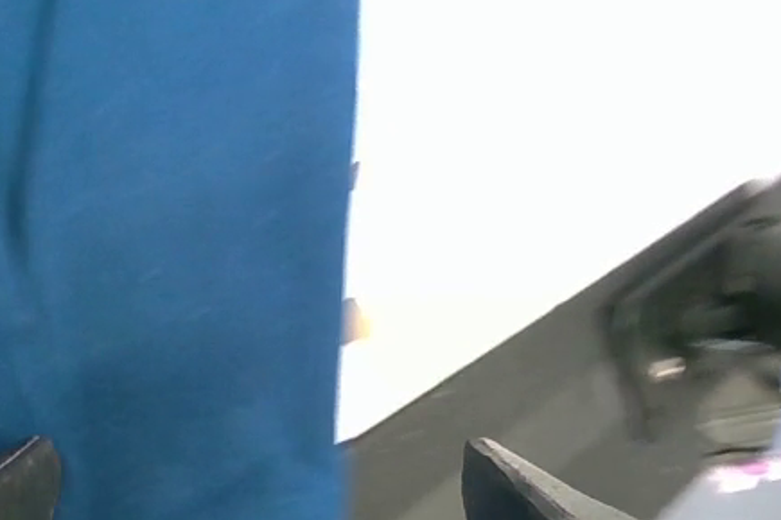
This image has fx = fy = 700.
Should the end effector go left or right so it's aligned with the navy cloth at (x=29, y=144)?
Left.
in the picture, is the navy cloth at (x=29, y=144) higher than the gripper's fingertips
Yes.
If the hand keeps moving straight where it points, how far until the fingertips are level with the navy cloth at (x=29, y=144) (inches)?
2.5 inches.
